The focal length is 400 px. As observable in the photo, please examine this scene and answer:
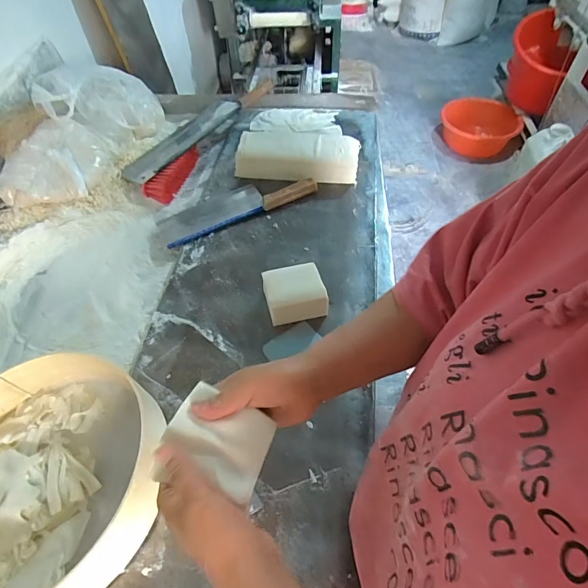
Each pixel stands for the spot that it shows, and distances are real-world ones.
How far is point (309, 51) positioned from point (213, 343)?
221.0cm

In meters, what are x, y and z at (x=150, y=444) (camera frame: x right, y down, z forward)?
(-0.178, 0.187, 0.497)

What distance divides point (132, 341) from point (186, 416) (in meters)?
0.330

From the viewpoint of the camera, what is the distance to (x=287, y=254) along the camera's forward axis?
71.6 centimetres

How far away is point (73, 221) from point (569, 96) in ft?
6.458

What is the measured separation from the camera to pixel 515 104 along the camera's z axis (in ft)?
6.820

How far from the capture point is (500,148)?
1983mm

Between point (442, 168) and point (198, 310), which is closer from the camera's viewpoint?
point (198, 310)

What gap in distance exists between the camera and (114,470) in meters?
0.505

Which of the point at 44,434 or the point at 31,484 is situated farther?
the point at 44,434

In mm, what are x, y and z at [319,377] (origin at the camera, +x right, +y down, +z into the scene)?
(24, 80, 381)

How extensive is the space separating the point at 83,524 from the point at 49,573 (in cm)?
5.2

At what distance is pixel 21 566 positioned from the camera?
0.444 m

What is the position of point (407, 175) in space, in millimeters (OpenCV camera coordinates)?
(560, -587, 1979)

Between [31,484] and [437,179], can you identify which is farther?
[437,179]

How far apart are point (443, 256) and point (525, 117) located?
6.903ft

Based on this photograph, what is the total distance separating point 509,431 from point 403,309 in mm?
204

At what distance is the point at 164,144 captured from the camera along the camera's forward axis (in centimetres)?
94.1

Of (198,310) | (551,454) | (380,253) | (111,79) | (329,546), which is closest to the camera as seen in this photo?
(551,454)

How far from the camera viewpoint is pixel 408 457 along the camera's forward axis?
32.3cm

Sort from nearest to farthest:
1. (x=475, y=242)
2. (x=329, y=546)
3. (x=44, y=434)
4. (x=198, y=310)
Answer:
1. (x=475, y=242)
2. (x=329, y=546)
3. (x=44, y=434)
4. (x=198, y=310)

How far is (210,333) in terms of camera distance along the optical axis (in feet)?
2.050

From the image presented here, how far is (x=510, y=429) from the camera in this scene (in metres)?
0.210
